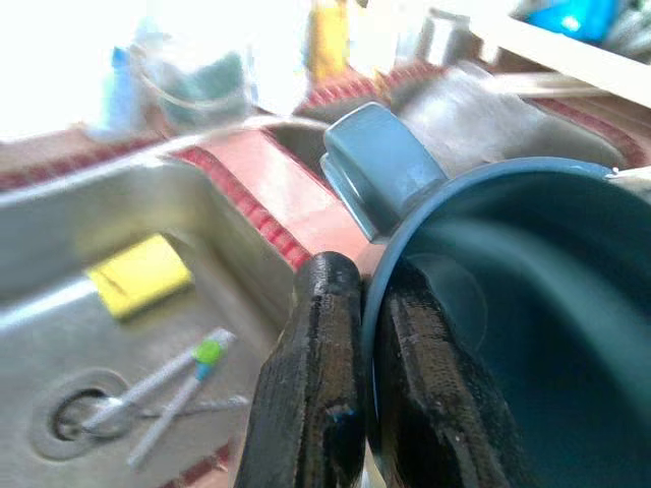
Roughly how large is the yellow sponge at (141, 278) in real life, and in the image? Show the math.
Physical span ≈ 7.1 cm
Opposite edges: (126, 249), (154, 303)
Span in the image = sqrt((154 - 126)^2 + (303 - 249)^2) = 61 px
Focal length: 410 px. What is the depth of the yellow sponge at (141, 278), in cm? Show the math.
Distance from the camera = focal length * physical span / span in the image = 410 * 7.1 / 61 = 47.7 cm
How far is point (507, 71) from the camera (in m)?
0.636
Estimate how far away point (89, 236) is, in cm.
43.4
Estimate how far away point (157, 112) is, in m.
0.418
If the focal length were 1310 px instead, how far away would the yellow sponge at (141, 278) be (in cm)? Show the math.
Distance from the camera = focal length * physical span / span in the image = 1310 * 7.1 / 61 = 152.5 cm
